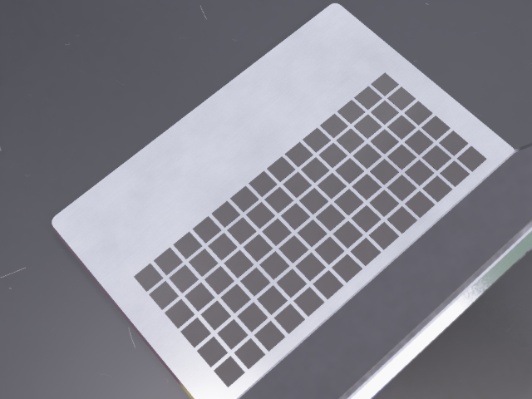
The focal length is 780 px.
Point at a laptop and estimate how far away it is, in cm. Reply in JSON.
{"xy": [306, 222], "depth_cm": 59.1}
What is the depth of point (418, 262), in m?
0.501
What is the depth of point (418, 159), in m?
0.606
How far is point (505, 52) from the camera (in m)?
0.656
